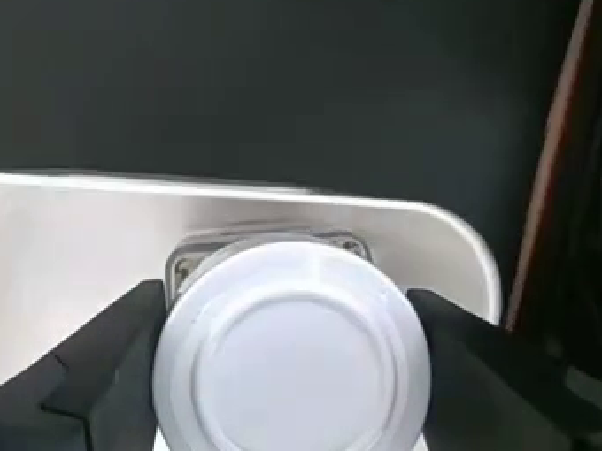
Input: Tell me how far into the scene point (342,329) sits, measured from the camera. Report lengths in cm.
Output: About 8.9 cm from the camera.
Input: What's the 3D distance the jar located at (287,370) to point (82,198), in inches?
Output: Close to 4.0 in.
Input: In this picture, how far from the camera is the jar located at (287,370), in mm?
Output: Estimated at 88 mm.
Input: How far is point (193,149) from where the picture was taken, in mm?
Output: Around 195 mm.
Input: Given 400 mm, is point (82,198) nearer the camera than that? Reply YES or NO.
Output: YES
